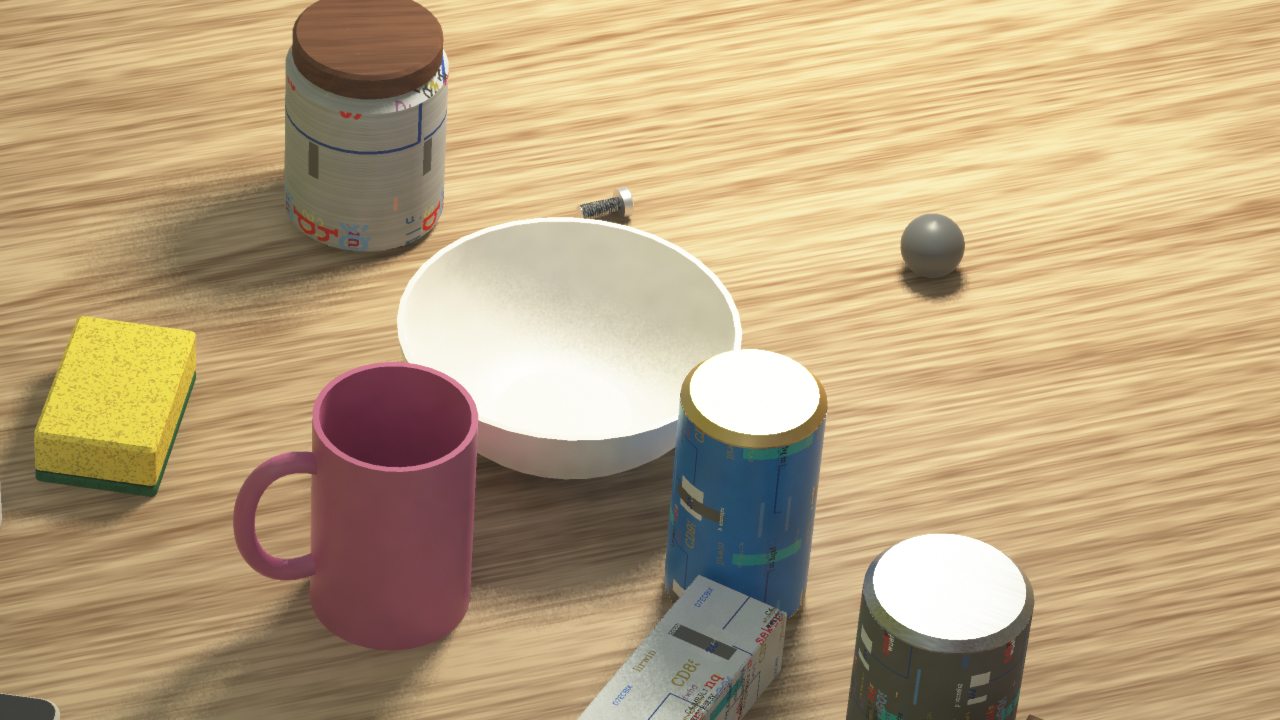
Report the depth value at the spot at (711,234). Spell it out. two hundred twenty-four centimetres
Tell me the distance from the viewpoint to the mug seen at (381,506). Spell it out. one hundred ninety-four centimetres
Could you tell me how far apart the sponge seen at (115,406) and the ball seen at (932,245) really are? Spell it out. forty-two centimetres
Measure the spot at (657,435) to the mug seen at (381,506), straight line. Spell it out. sixteen centimetres
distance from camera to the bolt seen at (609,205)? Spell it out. two hundred twenty-four centimetres
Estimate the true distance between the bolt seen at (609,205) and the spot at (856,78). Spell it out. nineteen centimetres
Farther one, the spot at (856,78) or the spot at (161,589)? the spot at (856,78)
